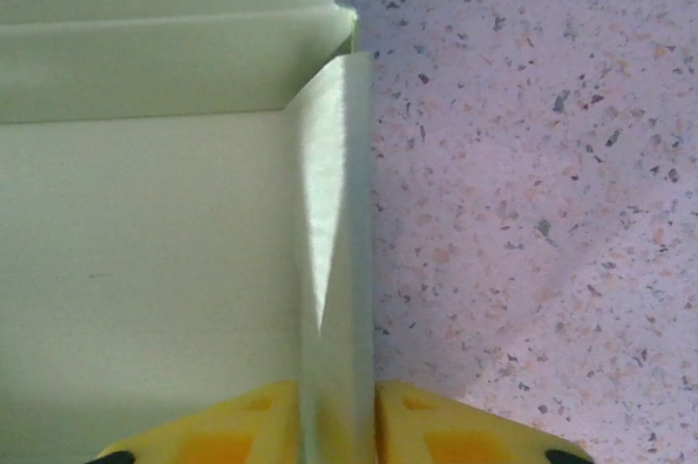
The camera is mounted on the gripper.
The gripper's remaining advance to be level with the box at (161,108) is 1.7 in.
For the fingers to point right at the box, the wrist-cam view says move up.
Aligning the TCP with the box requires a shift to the left.
